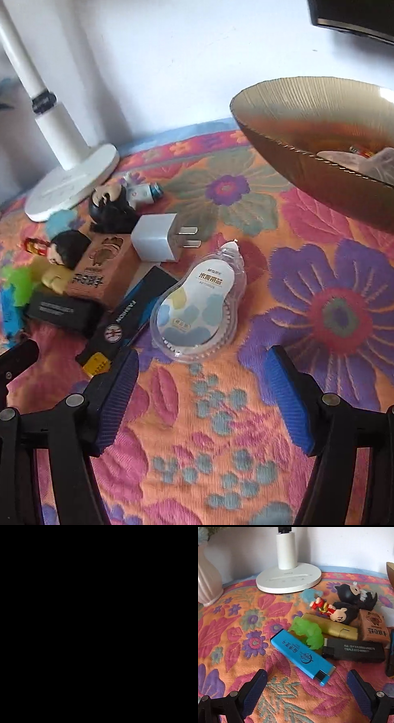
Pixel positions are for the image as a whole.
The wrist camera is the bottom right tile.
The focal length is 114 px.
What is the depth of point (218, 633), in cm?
15.0
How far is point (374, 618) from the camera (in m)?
0.143
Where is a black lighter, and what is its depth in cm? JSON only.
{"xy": [355, 651], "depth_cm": 12.2}
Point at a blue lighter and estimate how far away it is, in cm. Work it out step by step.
Position in the image: (302, 657)
Opposite edges: (295, 665), (308, 647)
Size in pixels = √((308 − 295)² + (665 − 647)²) = 22 px
Actual size ≈ 2.4 cm
Depth = focal length × actual size / size in pixels = 114 × 2.4 / 22 = 12.4 cm
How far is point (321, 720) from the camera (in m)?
0.090
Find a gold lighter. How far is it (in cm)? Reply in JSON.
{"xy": [331, 627], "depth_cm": 14.2}
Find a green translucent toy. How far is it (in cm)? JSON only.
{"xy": [309, 633], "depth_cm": 12.7}
